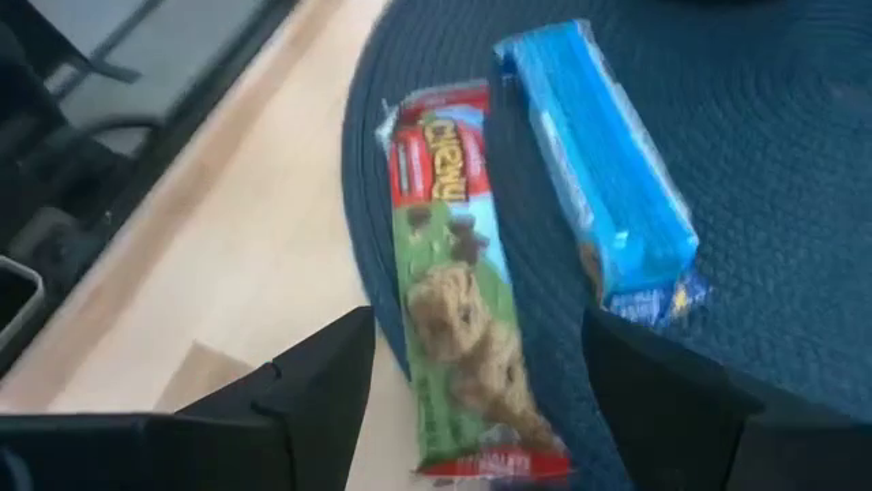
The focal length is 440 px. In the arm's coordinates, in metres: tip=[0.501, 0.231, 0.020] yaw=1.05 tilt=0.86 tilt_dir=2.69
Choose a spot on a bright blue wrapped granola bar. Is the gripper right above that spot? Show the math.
Bright blue wrapped granola bar: pixel (598, 161)
Going straight down, the gripper lands at: (481, 333)
Offset right in the image ≈ 0.039 m
Offset up in the image ≈ 0.056 m
Image right, in the arm's axes = (cos(yaw), sin(yaw)) = (cos(1.05), sin(1.05)) = (0.498, 0.867)
Image up, in the arm's axes = (-sin(yaw), cos(yaw)) = (-0.867, 0.498)
Move = offset right · image right + offset up · image up = 0.039 · (0.498, 0.867) + 0.056 · (-0.867, 0.498) = (-0.029, 0.062) m
Goal = tip + move = (0.501, 0.231) + (-0.029, 0.062) = (0.472, 0.293) m
Length of the move = √((-0.029)² + 0.062²) = 0.068 m
Lined up (within 0.02 m)? 0.068 ≥ 0.02, so no
